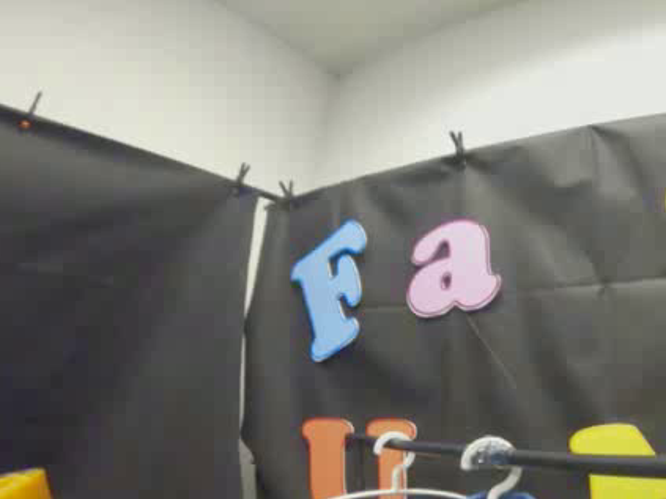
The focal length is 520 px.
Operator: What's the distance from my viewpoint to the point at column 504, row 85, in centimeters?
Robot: Estimated at 165.8 cm.
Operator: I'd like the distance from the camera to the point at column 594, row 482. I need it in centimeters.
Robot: Estimated at 67.3 cm.
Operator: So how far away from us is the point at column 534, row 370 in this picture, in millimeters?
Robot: I'd estimate 835 mm.
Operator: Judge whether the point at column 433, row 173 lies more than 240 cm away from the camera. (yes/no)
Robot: No.
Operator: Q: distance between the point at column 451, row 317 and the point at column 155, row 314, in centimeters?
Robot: The distance is about 63.5 cm.
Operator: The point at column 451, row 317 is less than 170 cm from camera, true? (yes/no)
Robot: Yes.
